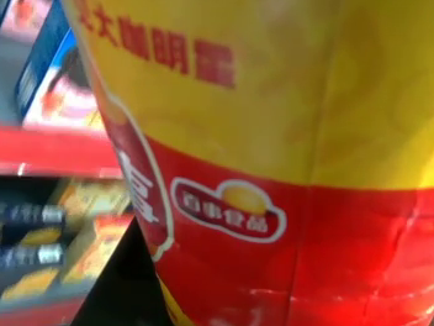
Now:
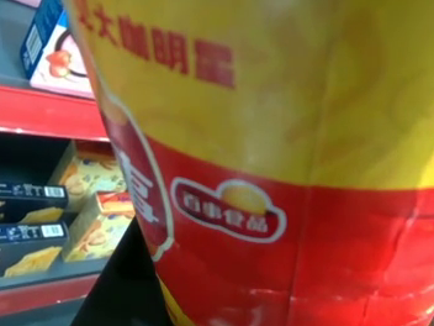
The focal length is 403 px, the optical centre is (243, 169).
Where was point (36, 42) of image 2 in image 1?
[30, 82]
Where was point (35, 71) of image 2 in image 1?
[28, 109]
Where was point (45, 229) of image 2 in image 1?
[41, 253]
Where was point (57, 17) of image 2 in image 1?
[49, 60]
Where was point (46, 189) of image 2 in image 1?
[44, 214]
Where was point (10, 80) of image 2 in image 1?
[4, 120]
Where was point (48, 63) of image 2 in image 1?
[42, 102]
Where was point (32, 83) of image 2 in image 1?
[26, 121]
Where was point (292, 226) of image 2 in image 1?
on the gripper
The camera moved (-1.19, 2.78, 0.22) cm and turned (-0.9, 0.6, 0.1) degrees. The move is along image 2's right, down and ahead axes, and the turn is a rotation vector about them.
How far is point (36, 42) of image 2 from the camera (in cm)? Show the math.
Same point in image 1: (30, 82)
Lens distortion: small
Without the rotation = (30, 82) rotated by (0.9, -0.6, -0.1) degrees = (24, 75)
Shift in y = 75 − 42 = 33 px
Pixels from centre = 75 − 169 = -94 px
Depth = (focal length × move down − pixels from centre × move ahead) ÷ shift = (403 × 2.78 − (-94) × 0.22) ÷ 33 = (1120.34 − (-20.68)) ÷ 33 = 1141.02 ÷ 33 = 34.6 cm
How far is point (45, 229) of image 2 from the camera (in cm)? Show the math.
Same point in image 1: (41, 253)
Lens distortion: small
Without the rotation = (41, 253) rotated by (0.9, -0.6, -0.1) degrees = (36, 247)
Shift in y = 247 − 229 = 18 px
Pixels from centre = 247 − 169 = 78 px
Depth = (focal length × move down − pixels from centre × move ahead) ÷ shift = (403 × 2.78 − 78 × 0.22) ÷ 18 = (1120.34 − 17.16) ÷ 18 = 1103.18 ÷ 18 = 61.3 cm
